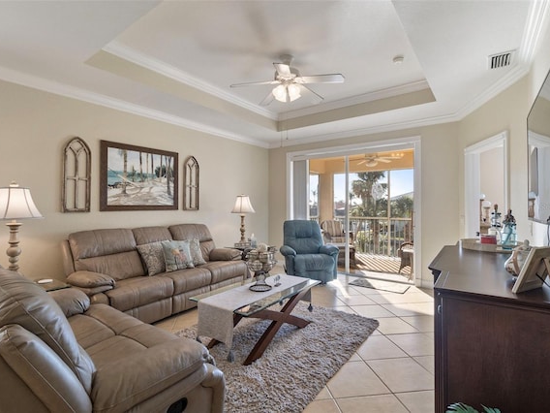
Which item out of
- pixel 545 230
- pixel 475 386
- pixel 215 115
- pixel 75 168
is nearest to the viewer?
pixel 475 386

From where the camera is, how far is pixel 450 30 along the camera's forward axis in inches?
85.3

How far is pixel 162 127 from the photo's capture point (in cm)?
410

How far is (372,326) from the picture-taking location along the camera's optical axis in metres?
3.05

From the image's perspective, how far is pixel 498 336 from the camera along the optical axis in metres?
1.23

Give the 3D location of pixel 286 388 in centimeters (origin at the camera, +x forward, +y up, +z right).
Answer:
(201, -126, 7)

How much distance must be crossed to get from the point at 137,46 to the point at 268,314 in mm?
2864

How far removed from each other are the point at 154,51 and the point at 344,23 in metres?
1.88

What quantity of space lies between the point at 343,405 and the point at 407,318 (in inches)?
69.0

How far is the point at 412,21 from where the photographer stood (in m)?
2.07

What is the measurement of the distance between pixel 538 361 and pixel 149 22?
3.29 meters

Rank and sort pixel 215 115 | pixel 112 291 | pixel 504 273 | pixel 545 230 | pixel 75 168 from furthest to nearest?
pixel 215 115 > pixel 75 168 > pixel 112 291 > pixel 545 230 > pixel 504 273

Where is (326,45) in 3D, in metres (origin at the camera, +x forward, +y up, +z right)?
(2.85, 1.58, 0.50)

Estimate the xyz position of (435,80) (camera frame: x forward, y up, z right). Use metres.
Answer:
(3.05, 1.29, 1.65)

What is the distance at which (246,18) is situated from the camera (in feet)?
7.95

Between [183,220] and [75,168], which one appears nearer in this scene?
[75,168]

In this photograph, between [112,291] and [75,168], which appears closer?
[112,291]

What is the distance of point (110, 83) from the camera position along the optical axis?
3.04 meters

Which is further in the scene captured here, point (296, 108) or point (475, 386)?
point (296, 108)

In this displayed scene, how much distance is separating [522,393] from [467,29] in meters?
2.27

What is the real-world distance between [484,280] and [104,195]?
3730mm

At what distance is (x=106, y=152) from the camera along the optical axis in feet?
11.3

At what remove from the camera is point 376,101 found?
410cm
